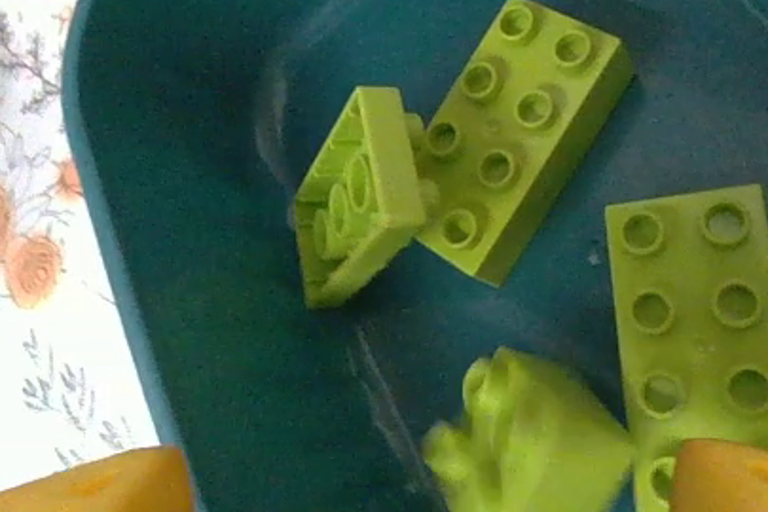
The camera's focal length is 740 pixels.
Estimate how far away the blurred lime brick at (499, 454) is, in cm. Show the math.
True size ≈ 3.7 cm
Edge pixels: (439, 424), (609, 508)
Size in pixels = √((609 − 439)² + (508 − 424)²) = 190 px
Depth = focal length × true size ÷ size in pixels = 740 × 3.7 ÷ 190 = 14.4 cm
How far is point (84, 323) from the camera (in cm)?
24.8
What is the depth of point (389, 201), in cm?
15.9
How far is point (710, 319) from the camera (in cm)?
14.4
